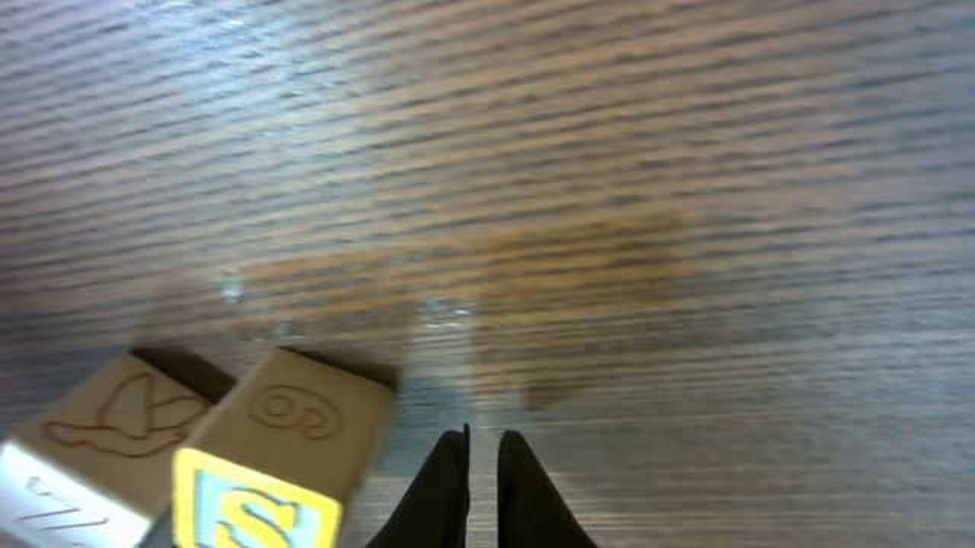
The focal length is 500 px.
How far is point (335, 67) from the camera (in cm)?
8.1
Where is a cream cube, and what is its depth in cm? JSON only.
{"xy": [276, 454], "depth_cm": 8.5}
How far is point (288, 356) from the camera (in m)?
0.10
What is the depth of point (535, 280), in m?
0.09
